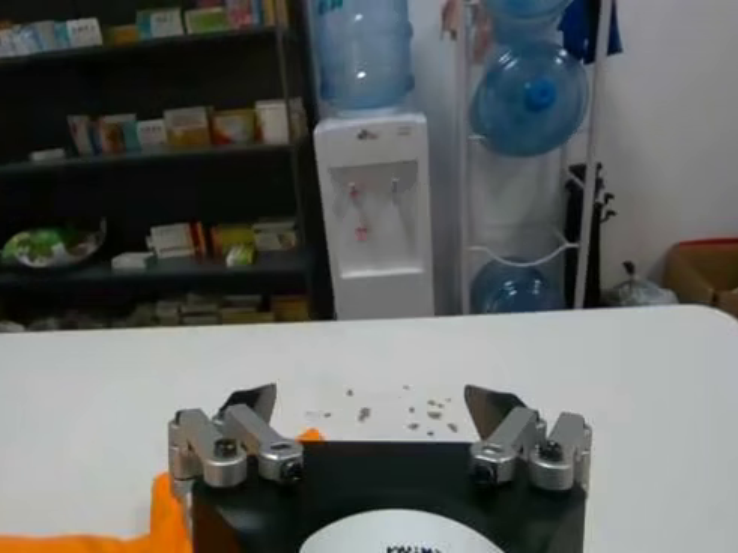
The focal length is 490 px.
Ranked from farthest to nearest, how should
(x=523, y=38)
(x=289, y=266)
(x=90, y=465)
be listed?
(x=289, y=266) > (x=523, y=38) > (x=90, y=465)

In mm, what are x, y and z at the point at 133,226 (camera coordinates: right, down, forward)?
(-893, -190, 1817)

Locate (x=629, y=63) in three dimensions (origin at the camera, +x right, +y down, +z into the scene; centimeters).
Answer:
(78.4, -64.2, 151.3)

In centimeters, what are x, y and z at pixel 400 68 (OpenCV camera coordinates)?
(8.3, -55.6, 132.0)

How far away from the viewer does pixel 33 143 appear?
5.708ft

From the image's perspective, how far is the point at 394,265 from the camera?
1.460 meters

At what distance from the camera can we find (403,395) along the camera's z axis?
1.318 feet

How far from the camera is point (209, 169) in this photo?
1711mm

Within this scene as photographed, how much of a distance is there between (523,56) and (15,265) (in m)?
1.761

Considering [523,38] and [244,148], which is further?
[244,148]

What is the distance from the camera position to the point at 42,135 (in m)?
1.725

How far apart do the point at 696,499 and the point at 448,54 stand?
1.476 meters

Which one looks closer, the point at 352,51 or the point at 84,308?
the point at 352,51

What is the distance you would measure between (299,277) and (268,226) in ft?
0.684

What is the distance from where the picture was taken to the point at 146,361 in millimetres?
483

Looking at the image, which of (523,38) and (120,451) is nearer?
(120,451)

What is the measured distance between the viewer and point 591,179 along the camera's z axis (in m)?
1.338

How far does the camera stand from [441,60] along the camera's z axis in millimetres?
1532

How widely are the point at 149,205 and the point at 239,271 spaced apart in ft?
1.720

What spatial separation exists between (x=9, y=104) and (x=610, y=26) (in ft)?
6.296

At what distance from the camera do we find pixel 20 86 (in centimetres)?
165.5

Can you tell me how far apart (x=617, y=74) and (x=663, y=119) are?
0.213m

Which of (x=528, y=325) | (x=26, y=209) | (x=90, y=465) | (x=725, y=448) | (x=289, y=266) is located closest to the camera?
(x=725, y=448)
